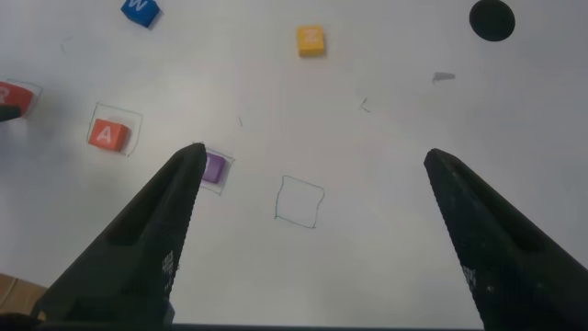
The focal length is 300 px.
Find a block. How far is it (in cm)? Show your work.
Position in the image: (108, 133)
Opposite edges: (92, 129), (124, 140)
Span in pixels = sqrt((124 - 92)^2 + (140 - 129)^2) = 34 px
Real span ≈ 3.5 cm
Depth = focal length * real span / span in pixels = 300 * 3.5 / 34 = 30.9 cm
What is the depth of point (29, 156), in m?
0.332
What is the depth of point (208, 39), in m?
0.357
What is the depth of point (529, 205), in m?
0.347
